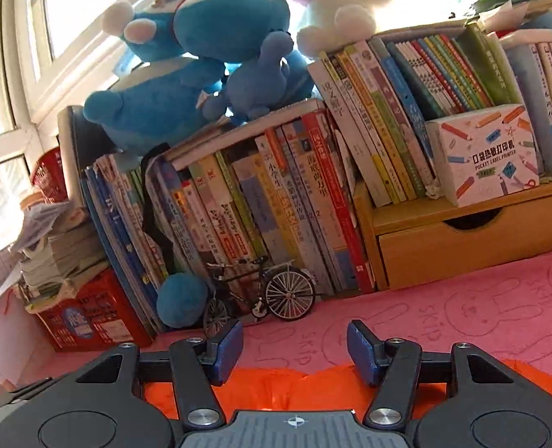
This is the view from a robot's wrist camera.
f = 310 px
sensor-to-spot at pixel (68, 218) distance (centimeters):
41.2
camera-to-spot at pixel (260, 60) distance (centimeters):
32.6
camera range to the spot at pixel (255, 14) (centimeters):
30.1
